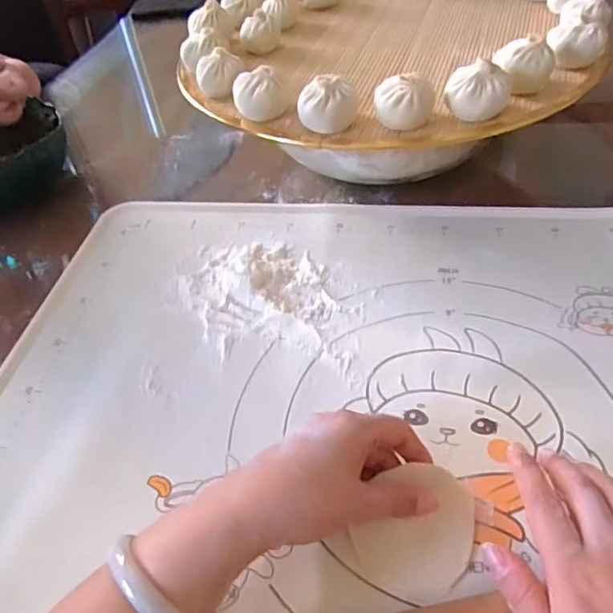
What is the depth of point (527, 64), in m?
0.425
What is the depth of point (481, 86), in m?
0.407
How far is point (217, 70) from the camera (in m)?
0.477
